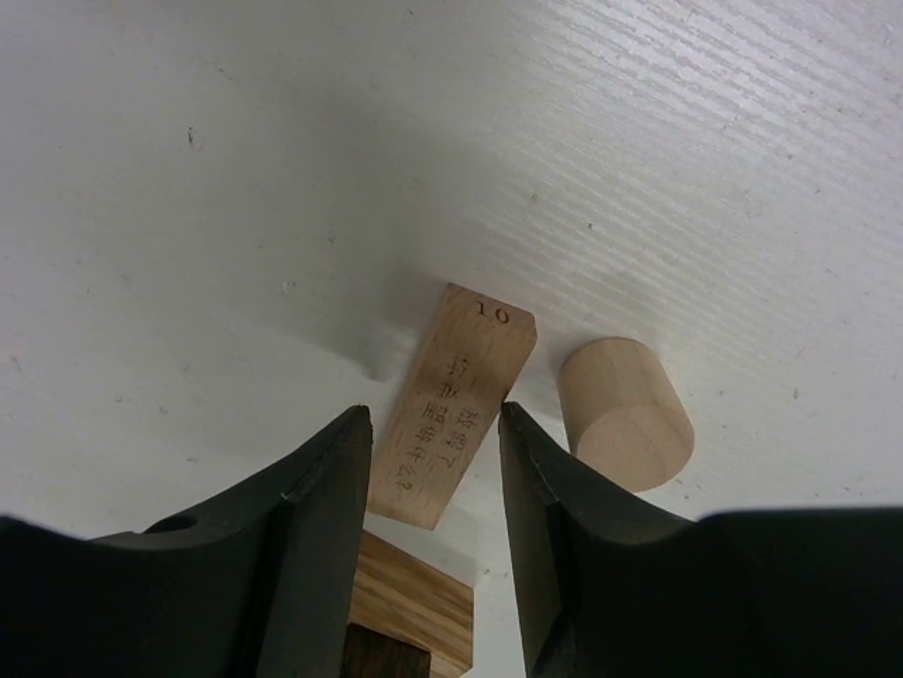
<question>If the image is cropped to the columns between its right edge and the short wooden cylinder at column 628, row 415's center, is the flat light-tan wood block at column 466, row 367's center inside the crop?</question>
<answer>no</answer>
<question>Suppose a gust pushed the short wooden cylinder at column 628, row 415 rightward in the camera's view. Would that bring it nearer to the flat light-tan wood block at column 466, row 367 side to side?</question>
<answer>no</answer>
